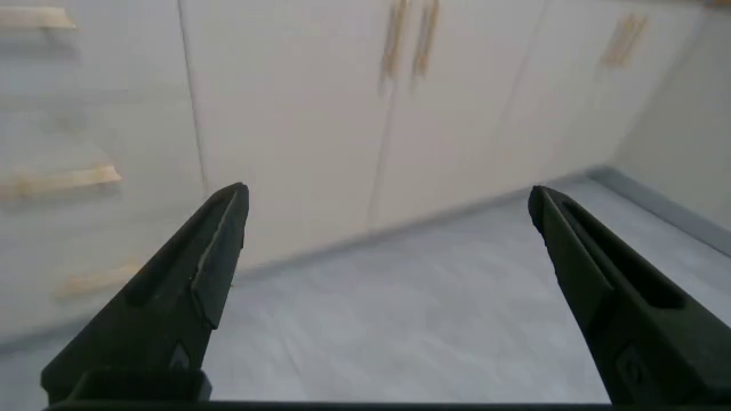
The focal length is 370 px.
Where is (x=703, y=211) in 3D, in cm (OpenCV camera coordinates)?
(140.2, 3.4, 151.6)

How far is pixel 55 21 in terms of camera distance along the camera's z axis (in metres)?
0.493

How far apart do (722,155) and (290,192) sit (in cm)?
159.6

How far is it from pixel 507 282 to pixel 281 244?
0.723 meters

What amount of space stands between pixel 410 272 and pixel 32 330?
91.3cm

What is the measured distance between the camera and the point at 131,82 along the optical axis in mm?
585

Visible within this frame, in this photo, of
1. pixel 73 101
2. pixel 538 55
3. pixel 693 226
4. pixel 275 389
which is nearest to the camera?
pixel 73 101

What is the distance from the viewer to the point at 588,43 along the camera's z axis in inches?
45.32

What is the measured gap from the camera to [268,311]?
94.7 cm

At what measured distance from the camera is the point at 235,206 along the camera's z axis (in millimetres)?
110

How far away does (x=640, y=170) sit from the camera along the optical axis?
170.1cm

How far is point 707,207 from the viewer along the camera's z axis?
1.482 meters

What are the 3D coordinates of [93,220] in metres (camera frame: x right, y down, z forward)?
(-0.502, 0.032, 0.683)

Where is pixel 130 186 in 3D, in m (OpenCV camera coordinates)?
(-0.431, -0.031, 0.683)

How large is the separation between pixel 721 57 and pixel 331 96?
1.565 m

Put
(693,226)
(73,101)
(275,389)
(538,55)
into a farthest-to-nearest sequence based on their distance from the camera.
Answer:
(693,226) → (538,55) → (275,389) → (73,101)

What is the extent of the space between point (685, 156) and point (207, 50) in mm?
1819

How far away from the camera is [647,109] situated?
5.338ft

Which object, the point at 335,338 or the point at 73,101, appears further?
the point at 335,338

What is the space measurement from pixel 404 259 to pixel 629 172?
1.308 metres

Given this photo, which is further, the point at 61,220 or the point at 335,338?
the point at 335,338

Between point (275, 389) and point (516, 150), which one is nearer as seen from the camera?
point (275, 389)

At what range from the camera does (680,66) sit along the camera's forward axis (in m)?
1.491
